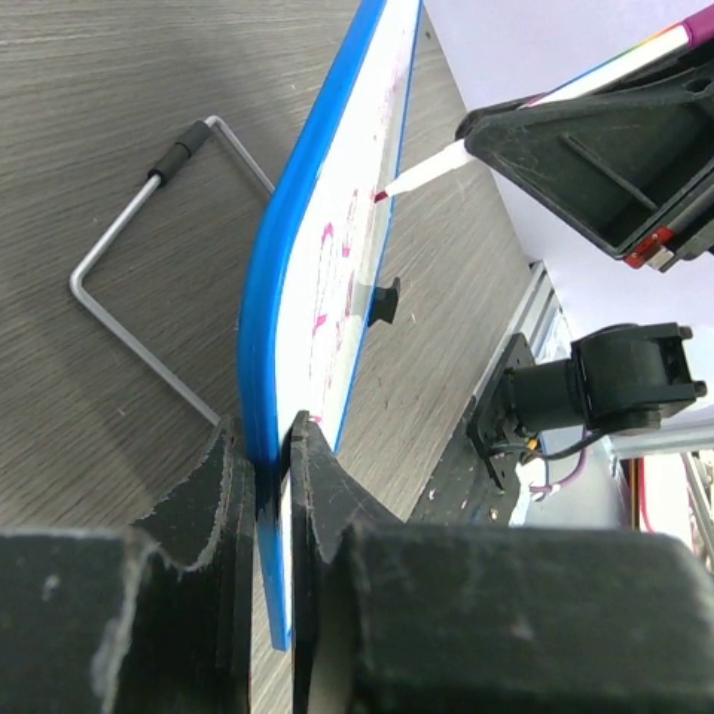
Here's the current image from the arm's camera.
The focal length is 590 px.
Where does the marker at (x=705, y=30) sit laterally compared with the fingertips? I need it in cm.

right by 16.1 cm

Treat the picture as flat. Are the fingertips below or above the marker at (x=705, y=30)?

below

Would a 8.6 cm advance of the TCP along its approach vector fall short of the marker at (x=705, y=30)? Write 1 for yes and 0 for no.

1

